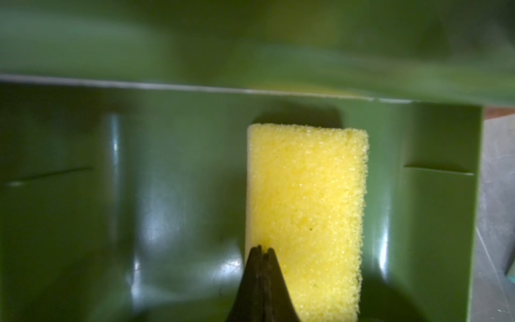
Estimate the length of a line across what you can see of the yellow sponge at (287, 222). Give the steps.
Physical size ≈ 6.9 cm
Edges: (246, 220), (362, 226)
Apparent size = √((362 - 246)² + (226 - 220)²) = 116 px
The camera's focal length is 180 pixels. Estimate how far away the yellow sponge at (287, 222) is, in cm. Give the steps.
Depth = focal length · physical size / apparent size = 180 · 6.9 / 116 = 10.7 cm
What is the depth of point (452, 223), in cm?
10.4
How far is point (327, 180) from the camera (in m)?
0.102
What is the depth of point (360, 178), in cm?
10.8
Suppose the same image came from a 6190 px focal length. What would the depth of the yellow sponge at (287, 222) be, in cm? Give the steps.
Depth = focal length · physical size / apparent size = 6190 · 6.9 / 116 = 368.2 cm
